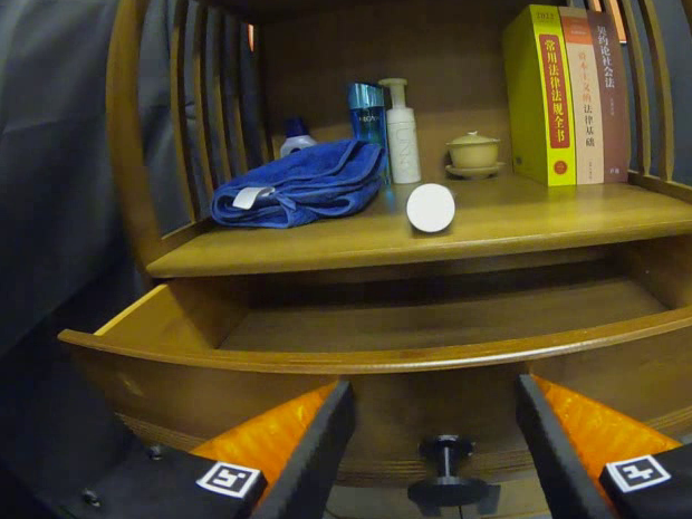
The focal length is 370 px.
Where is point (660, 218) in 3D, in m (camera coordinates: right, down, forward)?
(0.248, -0.037, 0.212)

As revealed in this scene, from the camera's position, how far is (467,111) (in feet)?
1.65

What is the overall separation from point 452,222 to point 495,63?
385 millimetres

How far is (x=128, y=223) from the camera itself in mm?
305

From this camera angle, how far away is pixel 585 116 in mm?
330

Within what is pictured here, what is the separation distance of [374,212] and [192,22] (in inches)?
17.08

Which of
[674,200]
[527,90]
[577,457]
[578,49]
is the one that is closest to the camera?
[577,457]

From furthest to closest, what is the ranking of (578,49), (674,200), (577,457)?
(578,49) → (674,200) → (577,457)

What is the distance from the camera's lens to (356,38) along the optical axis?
1.634 ft

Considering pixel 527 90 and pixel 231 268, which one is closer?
pixel 231 268

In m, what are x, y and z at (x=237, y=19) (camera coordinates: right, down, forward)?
(-0.216, -0.440, 0.463)

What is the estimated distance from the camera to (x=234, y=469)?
0.08m

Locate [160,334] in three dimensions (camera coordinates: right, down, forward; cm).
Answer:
(-17.1, 7.6, 29.4)

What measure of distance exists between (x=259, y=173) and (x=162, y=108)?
711 mm

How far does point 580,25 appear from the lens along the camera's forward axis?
279mm

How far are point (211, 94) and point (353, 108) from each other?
21.5 centimetres

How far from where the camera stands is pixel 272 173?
39.3 cm

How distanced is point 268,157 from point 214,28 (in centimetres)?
27.2

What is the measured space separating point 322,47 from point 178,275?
475 mm

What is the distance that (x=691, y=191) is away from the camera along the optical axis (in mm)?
221

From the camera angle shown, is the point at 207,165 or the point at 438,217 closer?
the point at 438,217

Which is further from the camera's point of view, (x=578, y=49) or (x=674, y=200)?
(x=578, y=49)

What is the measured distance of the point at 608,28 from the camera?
0.882 feet
